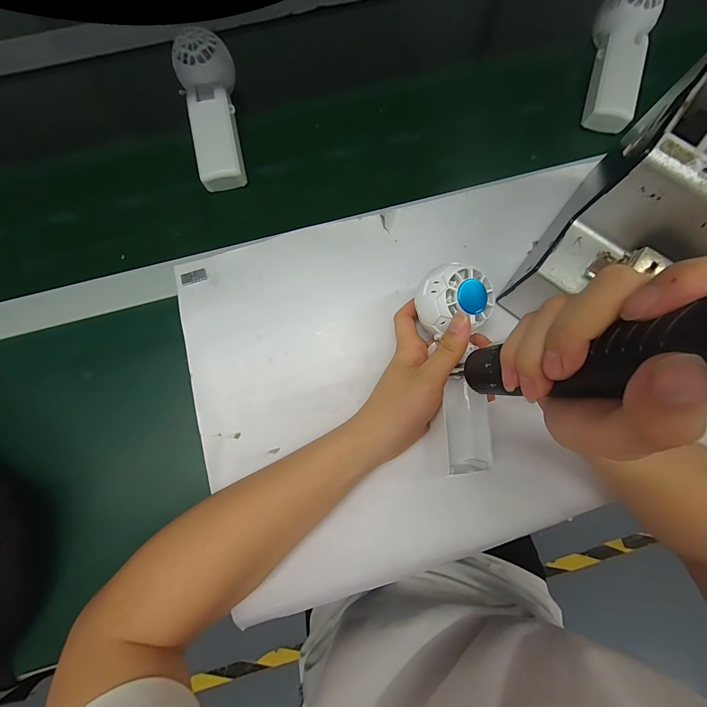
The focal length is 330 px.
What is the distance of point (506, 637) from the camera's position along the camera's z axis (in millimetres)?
273

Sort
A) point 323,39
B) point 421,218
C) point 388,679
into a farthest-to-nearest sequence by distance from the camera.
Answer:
1. point 323,39
2. point 421,218
3. point 388,679

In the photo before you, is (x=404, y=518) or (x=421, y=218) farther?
(x=421, y=218)

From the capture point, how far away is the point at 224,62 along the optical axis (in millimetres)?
357

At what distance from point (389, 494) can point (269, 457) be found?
11.3 cm

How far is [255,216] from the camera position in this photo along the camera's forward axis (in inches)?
16.33

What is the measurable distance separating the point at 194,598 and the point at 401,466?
17.6cm

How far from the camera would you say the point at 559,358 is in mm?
149

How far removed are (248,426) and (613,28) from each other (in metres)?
0.60

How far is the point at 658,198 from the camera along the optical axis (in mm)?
211

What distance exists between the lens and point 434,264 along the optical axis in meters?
0.34

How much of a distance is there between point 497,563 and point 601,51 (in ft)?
2.15

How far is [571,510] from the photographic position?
311mm

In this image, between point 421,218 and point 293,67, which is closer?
point 421,218

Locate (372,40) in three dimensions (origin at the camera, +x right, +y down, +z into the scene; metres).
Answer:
(0.023, -0.381, 0.396)

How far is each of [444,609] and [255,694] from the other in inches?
16.08

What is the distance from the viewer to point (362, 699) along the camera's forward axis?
0.752 ft

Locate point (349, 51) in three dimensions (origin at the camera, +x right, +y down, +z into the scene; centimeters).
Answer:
(-0.5, -37.6, 40.4)

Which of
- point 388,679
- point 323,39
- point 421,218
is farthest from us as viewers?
point 323,39

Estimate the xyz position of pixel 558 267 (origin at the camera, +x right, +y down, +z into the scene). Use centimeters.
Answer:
(15.9, -6.7, 25.3)

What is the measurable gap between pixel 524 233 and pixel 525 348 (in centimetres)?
23.8

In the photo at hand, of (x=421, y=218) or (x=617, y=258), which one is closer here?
(x=617, y=258)

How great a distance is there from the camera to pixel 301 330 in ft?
1.05
